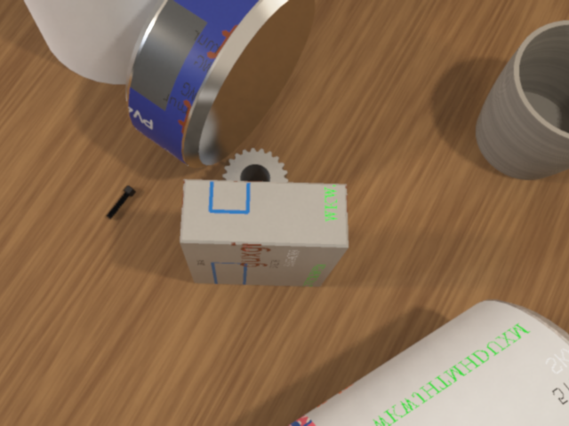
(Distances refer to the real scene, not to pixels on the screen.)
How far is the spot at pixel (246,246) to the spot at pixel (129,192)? approximately 8.9 centimetres
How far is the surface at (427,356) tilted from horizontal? approximately 64 deg
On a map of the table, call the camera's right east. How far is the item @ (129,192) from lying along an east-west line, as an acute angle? approximately 57 deg
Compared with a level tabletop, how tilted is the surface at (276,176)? approximately 0 deg
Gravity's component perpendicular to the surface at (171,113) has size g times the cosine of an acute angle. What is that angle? approximately 61 deg
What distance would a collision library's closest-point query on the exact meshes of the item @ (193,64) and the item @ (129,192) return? approximately 2.6 centimetres
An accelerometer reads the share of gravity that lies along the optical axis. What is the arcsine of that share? approximately 72 deg
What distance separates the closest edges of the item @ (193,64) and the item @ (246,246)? approximately 1.9 centimetres
